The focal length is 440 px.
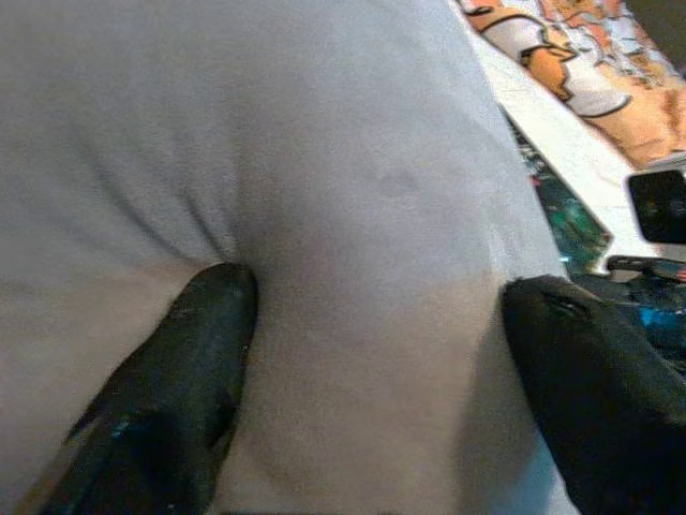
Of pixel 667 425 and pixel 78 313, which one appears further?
pixel 78 313

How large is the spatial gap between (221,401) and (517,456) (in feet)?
0.186

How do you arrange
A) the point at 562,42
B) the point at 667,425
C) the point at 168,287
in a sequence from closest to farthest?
the point at 667,425, the point at 168,287, the point at 562,42

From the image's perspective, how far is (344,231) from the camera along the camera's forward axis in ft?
0.302

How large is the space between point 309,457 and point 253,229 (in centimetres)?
4.8

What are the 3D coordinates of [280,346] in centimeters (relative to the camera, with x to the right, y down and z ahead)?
(-1.3, 1.7, 9.0)

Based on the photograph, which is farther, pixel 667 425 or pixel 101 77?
pixel 101 77

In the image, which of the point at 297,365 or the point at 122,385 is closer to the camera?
the point at 122,385

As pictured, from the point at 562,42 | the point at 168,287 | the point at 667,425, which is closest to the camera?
the point at 667,425

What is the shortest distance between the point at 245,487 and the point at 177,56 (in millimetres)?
84

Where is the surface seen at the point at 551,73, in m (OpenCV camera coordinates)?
(0.305, -0.279, 0.646)

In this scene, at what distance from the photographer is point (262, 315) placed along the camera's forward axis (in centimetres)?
9.5

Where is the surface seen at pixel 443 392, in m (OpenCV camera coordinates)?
(0.019, 0.025, 0.084)

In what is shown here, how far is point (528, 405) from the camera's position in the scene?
0.087m

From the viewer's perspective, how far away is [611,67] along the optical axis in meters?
0.733

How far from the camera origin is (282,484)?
0.080m

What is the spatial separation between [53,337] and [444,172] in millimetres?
93

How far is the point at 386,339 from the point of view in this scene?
0.281 ft

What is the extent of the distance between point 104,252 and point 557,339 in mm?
94

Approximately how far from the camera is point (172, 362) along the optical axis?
6.5cm

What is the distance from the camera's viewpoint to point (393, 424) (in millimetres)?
83

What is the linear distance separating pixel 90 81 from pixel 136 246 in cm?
3.4

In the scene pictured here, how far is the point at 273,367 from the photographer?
0.292 feet
